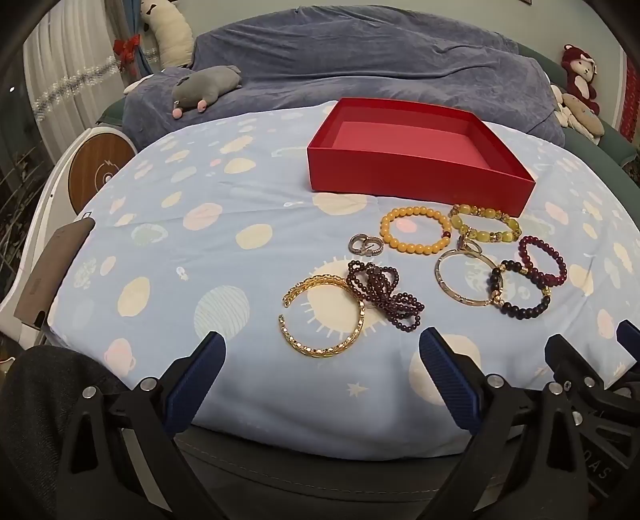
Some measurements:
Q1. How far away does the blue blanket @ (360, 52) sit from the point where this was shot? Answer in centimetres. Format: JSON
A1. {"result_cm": 93.4}

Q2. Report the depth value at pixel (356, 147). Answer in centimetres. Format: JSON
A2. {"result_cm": 31.9}

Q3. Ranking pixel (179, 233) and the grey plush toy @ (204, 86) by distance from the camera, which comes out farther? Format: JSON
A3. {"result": "grey plush toy @ (204, 86)"}

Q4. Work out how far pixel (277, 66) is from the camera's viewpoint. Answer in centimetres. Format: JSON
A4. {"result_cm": 105.2}

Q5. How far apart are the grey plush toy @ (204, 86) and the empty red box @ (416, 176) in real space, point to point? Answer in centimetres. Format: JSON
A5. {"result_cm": 111.5}

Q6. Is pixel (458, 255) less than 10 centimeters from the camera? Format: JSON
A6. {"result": false}

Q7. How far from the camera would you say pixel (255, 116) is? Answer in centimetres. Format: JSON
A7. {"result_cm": 49.2}

